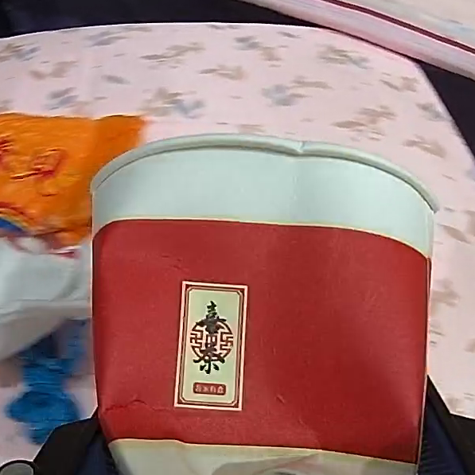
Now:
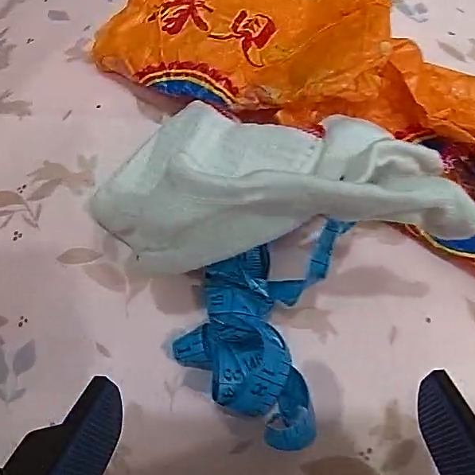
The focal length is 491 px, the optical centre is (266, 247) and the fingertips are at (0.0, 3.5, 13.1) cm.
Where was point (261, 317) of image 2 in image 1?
[55, 384]
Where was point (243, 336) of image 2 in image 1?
[42, 398]
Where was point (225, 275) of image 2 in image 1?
[30, 358]
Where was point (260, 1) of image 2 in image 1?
[55, 135]
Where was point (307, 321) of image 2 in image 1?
[89, 383]
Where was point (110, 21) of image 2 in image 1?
out of view
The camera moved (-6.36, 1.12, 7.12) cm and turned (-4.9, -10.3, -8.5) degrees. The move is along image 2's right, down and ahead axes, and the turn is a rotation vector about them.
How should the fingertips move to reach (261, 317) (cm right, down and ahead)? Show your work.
In image 1: (55, 384)
Lens distortion: too large to triangulate
Depth by eye ≈ 15.2 cm
Right of the camera = (x − centre x) × depth / focal length = (261 − 266) × 15.2 / 491 = -0.2 cm
Down from the camera = (y − centre y) × depth / focal length = (317 − 247) × 15.2 / 491 = 2.2 cm
From the fingertips = (right, down, depth) − fingertips = (-0.2, 2.2, 15.2) − (0.0, 3.5, 13.1) = (-0.2, -1.3, 2.1) cm
Between the fingers? no
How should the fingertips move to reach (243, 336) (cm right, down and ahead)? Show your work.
In image 1: (42, 398)
Lens distortion: too large to triangulate
Depth by eye ≈ 14.4 cm
Right of the camera = (x − centre x) × depth / focal length = (243 − 266) × 14.4 / 491 = -0.7 cm
Down from the camera = (y − centre y) × depth / focal length = (336 − 247) × 14.4 / 491 = 2.6 cm
From the fingertips = (right, down, depth) − fingertips = (-0.7, 2.6, 14.4) − (0.0, 3.5, 13.1) = (-0.7, -0.9, 1.3) cm
Between the fingers? no
